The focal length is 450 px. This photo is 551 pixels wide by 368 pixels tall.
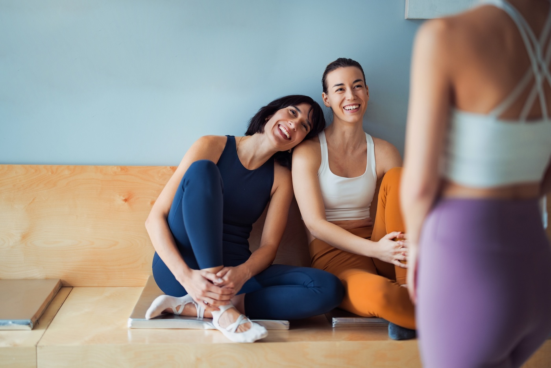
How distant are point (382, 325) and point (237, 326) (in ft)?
1.67

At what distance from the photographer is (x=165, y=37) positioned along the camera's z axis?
1.93 m

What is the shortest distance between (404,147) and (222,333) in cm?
121

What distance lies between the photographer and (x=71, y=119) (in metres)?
1.94

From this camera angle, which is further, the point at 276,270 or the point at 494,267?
the point at 276,270

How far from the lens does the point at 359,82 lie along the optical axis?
1.84 meters

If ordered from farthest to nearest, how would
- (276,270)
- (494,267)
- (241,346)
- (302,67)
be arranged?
(302,67)
(276,270)
(241,346)
(494,267)

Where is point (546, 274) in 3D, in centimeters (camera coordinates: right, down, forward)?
(49, 17, 82)

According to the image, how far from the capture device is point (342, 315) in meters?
1.65

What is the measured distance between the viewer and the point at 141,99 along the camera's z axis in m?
1.97

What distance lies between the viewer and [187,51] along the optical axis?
195cm

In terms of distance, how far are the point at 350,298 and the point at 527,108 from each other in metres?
1.00

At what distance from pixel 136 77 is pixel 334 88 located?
85 cm

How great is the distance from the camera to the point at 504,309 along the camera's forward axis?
0.76 meters

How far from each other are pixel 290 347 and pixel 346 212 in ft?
2.05

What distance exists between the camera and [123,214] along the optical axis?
196cm

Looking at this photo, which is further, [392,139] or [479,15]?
[392,139]

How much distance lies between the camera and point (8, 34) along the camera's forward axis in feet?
6.09

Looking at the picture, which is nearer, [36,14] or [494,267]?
[494,267]

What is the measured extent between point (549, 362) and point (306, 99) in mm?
1294

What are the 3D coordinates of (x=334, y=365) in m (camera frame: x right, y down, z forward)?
(0.19, 0.59, 1.47)

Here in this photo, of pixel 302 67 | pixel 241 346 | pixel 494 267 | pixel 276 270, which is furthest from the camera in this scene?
pixel 302 67

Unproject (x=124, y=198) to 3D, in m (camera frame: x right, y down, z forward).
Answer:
(-0.66, 0.06, 1.96)
